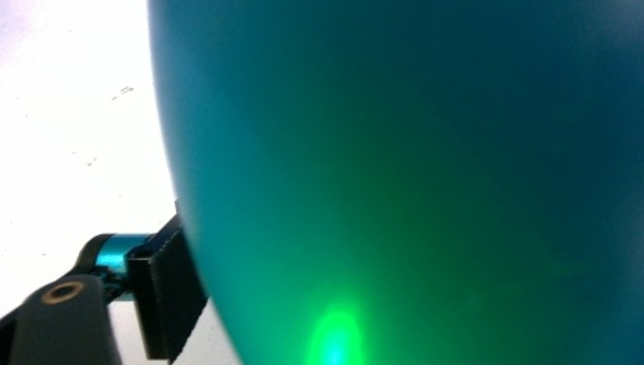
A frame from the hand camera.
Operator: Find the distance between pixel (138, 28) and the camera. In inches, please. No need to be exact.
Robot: 10 in
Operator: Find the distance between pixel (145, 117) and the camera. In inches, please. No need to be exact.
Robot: 8 in
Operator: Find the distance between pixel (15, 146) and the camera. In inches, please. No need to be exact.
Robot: 8 in
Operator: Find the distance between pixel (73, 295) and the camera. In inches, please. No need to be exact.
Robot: 2 in
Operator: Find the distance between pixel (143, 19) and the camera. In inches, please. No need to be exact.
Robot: 10 in
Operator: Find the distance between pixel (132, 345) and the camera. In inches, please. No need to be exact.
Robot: 6 in
